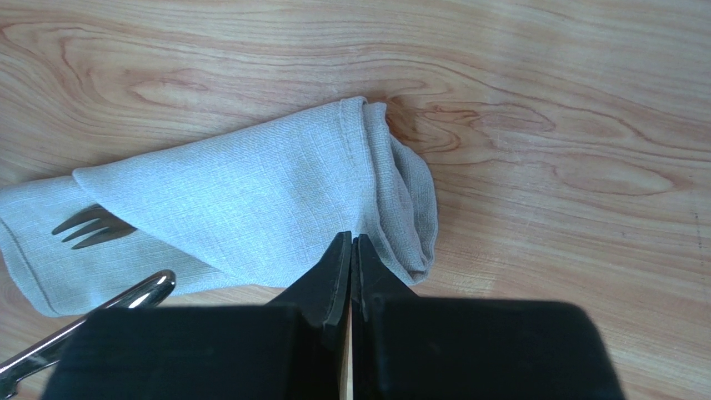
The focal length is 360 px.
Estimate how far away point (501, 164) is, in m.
0.156
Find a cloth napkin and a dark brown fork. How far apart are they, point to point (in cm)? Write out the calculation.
Cloth napkin: pixel (238, 200), depth ~ 17.7 cm
Dark brown fork: pixel (114, 226), depth ~ 20.9 cm
Gap in the image plane ~ 8.5 cm
Depth gap = 20.9 - 17.7 = 3.2 cm
Distance = sqrt(gap in the image plane**2 + depth gap**2) = sqrt(8.5**2 + 3.2**2) = 9.1 cm
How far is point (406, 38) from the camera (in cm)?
14.7
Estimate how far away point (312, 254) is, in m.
0.180
